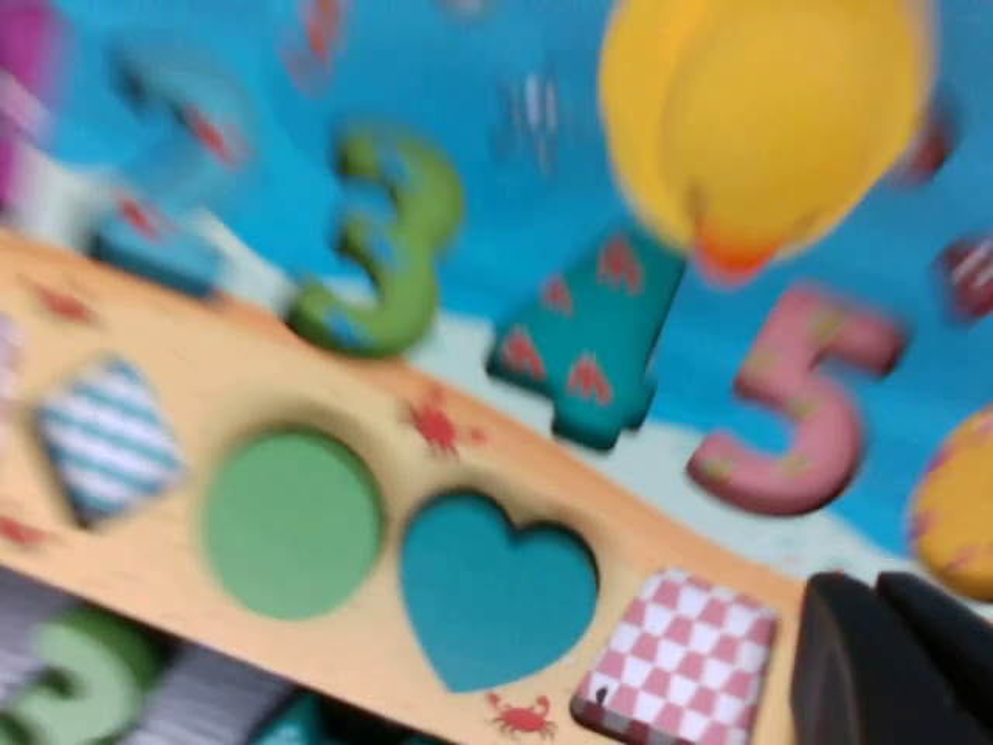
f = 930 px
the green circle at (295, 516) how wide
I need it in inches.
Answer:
1.3 inches
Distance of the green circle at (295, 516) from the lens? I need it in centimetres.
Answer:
16.8 centimetres
